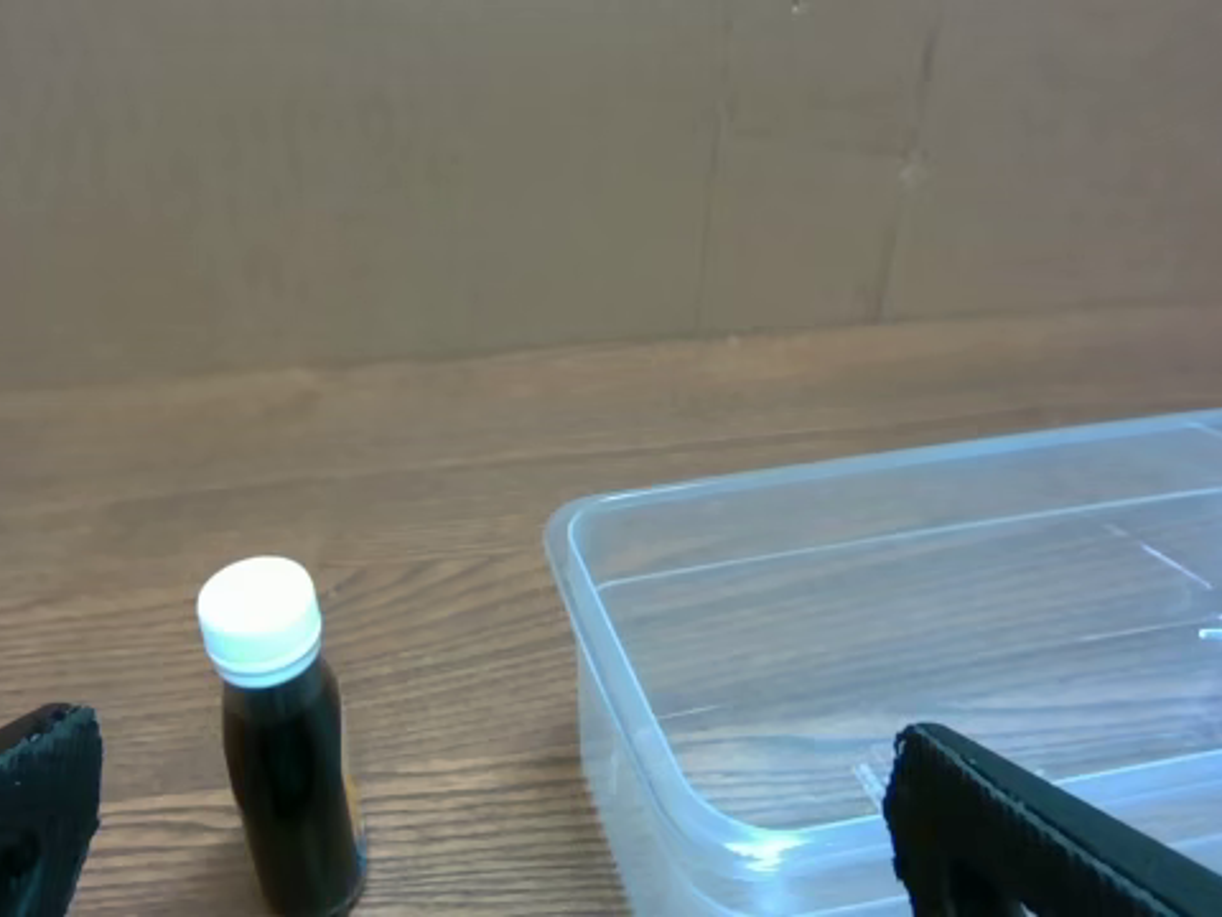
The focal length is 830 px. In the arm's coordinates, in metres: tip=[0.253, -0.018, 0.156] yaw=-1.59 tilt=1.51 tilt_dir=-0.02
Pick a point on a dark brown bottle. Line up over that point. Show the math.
Dark brown bottle: pixel (260, 607)
Going straight down, the gripper lands: below the image
Error right in the image ≈ -0.059 m
Error up in the image ≈ 0.096 m
Image right, in the arm's axes = (cos(yaw), sin(yaw)) = (cos(-1.59), sin(-1.59)) = (-0.019, -1.000)
Image up, in the arm's axes = (-sin(yaw), cos(yaw)) = (1.000, -0.019)
Move = error right × image right + error up × image up = -0.059 × (-0.019, -1.000) + 0.096 × (1.000, -0.019) = (0.097, 0.057) m
Goal = tip + move = (0.253, -0.018) + (0.097, 0.057) = (0.350, 0.039) m
Distance to move = √(0.097² + 0.057²) = 0.113 m
Already lined up (within 0.02 m)? 0.113 ≥ 0.02, so no
